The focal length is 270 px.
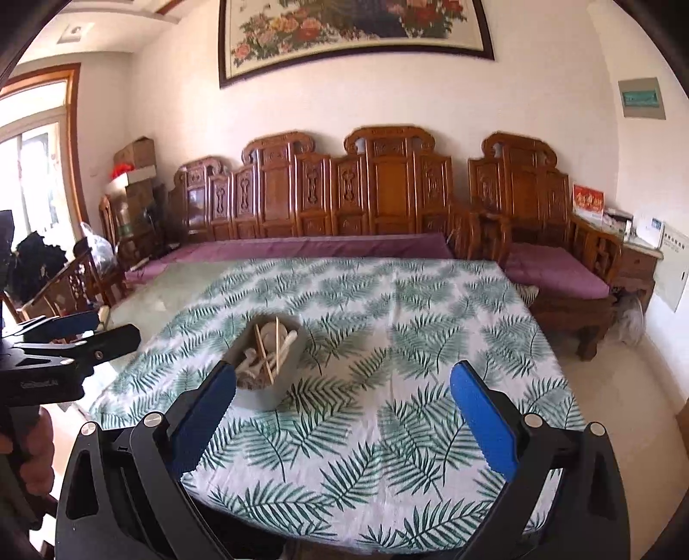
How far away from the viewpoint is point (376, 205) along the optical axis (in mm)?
1446

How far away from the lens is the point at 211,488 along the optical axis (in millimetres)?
257

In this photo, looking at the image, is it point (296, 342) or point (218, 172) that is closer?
point (296, 342)

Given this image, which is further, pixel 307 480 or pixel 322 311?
pixel 322 311

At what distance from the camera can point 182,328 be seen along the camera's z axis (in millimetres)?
614

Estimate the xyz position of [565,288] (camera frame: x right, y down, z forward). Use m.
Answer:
(0.904, -0.008, 0.799)

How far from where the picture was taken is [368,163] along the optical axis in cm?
138.8

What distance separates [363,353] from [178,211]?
6.602 feet

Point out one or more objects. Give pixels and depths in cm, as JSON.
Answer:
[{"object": "tin", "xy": [263, 394], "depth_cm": 37.0}]

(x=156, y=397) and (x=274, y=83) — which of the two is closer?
(x=156, y=397)

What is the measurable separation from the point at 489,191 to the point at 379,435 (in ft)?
4.713

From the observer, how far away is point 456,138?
124.6cm

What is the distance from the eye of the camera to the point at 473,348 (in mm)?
477

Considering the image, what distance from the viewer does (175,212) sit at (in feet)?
5.843

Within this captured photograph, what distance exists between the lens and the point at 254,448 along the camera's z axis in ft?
1.071

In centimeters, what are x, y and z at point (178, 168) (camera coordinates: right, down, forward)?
(-130.8, -97.4, 165.7)

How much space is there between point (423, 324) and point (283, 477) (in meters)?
0.419

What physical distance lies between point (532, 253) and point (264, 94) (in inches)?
73.11
